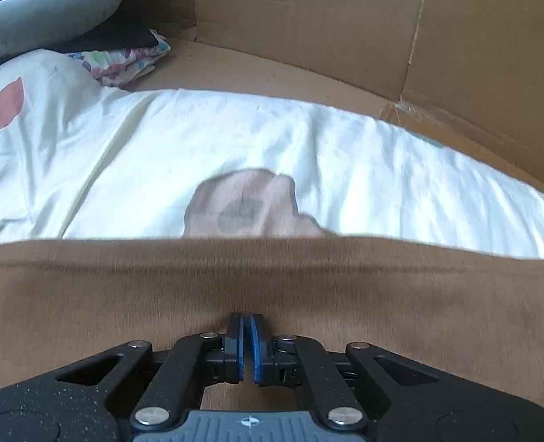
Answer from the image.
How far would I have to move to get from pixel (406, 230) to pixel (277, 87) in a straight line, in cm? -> 21.6 centimetres
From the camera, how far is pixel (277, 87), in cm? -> 32.6 centimetres
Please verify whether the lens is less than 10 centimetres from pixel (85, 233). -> no
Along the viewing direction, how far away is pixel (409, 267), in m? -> 0.161 metres
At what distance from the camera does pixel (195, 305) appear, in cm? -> 15.1 centimetres
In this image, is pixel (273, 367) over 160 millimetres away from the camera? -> no
